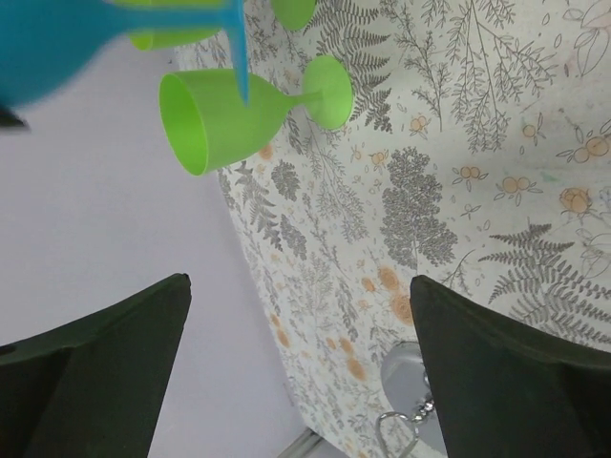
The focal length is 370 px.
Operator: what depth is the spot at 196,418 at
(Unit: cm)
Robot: 68.6 centimetres.
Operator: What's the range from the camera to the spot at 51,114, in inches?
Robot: 21.2 inches.
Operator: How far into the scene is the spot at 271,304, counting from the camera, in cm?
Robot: 71.0 centimetres.
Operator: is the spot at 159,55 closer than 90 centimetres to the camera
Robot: Yes.
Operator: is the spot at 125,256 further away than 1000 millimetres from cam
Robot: No.
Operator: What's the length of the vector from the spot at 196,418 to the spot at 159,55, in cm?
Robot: 65.4 centimetres.
